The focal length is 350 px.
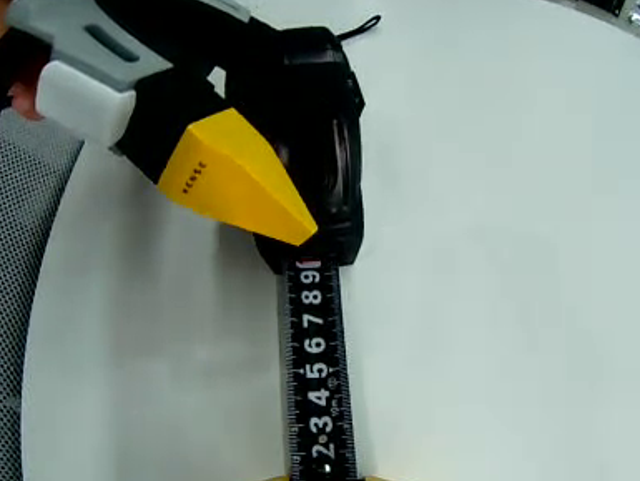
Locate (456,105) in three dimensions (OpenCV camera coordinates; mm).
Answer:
(90, -96, 217)

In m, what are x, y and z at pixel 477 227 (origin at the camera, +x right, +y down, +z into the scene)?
(0.079, -0.009, 0.165)

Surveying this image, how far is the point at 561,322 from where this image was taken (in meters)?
0.14

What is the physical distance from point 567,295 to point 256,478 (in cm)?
16.8

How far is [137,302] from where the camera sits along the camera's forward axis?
0.16 meters

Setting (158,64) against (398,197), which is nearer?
(158,64)

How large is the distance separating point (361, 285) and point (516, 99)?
0.20m

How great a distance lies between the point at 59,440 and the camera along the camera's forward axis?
0.406ft

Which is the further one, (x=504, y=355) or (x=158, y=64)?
(x=504, y=355)

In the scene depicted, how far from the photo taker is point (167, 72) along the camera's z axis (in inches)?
3.57

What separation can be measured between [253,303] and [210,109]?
89 mm

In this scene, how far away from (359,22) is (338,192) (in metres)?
0.27

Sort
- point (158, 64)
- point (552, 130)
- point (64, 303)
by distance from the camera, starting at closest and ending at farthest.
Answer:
1. point (158, 64)
2. point (64, 303)
3. point (552, 130)

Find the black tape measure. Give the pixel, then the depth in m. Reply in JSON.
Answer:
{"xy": [311, 100], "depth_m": 0.109}

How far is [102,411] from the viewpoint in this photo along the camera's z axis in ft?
0.43

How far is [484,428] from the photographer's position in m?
0.12

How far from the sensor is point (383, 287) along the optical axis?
0.15 m

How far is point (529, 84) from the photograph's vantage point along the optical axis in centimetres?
23.6
